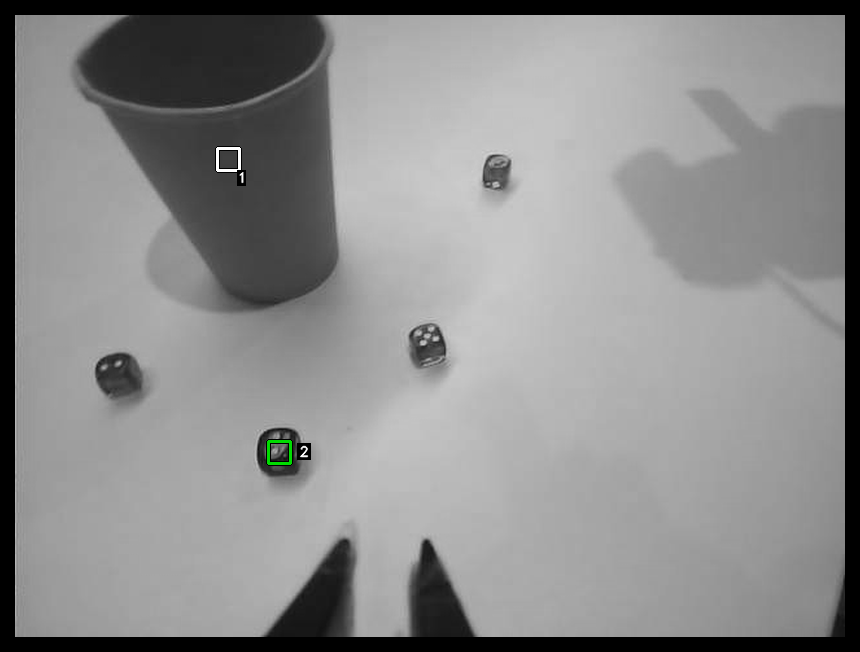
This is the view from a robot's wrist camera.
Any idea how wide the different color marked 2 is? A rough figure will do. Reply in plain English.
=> The different color marked 2 is approximately 14 mm in width.
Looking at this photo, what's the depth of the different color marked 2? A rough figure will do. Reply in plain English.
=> The estimated depth of the different color marked 2 from the camera is 189 mm.
